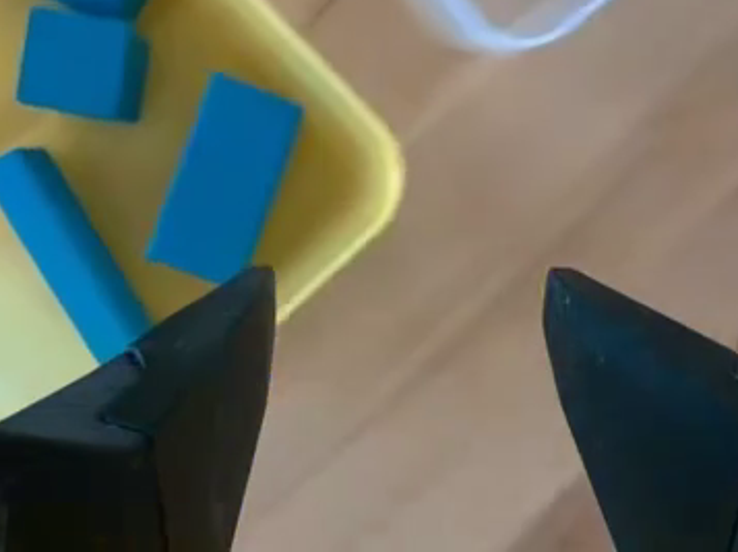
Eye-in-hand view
What's the depth of the blue cube near 87,54 in this frame?
0.196 m

The blue cube near 87,54 — how wide is it in reality?
0.035 m

